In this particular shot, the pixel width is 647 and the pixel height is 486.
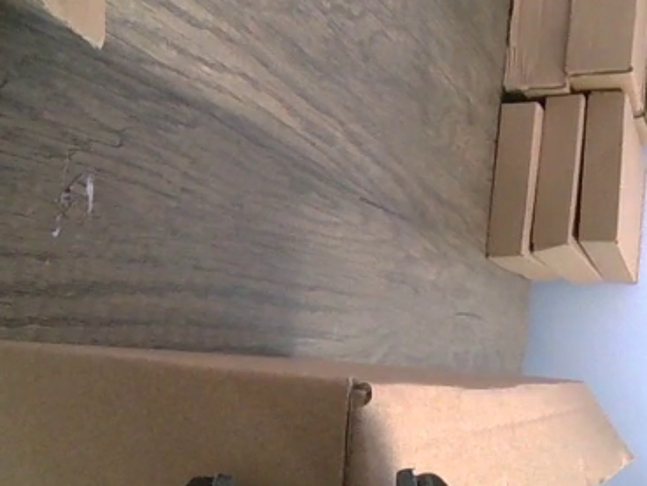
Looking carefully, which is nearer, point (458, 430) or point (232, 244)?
point (458, 430)

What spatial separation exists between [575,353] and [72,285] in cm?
66.5

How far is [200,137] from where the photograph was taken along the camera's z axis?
10.23 inches

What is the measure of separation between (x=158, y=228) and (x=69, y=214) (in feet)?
0.130

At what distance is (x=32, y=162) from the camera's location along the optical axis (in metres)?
0.196

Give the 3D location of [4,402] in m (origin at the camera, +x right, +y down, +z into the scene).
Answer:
(-0.058, 0.029, 0.123)

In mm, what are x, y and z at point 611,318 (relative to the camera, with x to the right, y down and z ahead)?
(313, 82, 749)

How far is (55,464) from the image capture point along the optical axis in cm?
11.4

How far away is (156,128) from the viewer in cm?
24.0

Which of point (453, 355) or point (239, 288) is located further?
point (453, 355)

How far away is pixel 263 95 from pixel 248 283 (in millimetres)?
80

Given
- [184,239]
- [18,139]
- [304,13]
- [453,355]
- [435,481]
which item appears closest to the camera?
[435,481]

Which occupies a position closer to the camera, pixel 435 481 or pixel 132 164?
pixel 435 481

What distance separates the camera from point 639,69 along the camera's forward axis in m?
0.605

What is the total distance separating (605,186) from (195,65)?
16.96 inches

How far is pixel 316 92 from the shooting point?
332mm

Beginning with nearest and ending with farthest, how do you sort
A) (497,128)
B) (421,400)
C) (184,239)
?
1. (421,400)
2. (184,239)
3. (497,128)

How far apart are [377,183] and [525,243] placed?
23.3cm

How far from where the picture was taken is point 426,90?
1.495 ft

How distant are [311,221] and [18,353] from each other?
21.9 cm

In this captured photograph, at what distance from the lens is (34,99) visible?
7.68 inches

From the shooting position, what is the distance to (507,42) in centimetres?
61.4

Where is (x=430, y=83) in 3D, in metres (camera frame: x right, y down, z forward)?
(0.071, -0.106, 0.461)
